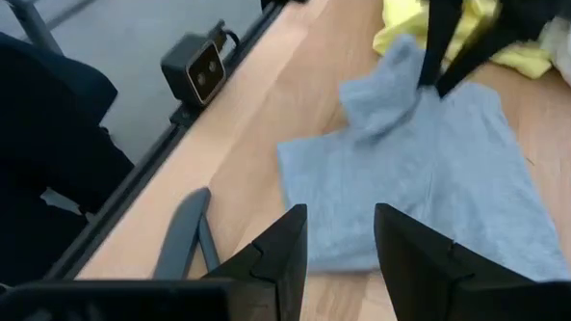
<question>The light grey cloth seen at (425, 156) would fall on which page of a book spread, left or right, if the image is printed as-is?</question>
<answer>right</answer>
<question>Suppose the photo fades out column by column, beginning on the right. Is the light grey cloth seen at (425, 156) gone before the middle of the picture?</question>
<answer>yes</answer>
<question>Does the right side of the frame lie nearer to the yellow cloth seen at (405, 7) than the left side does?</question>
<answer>yes</answer>
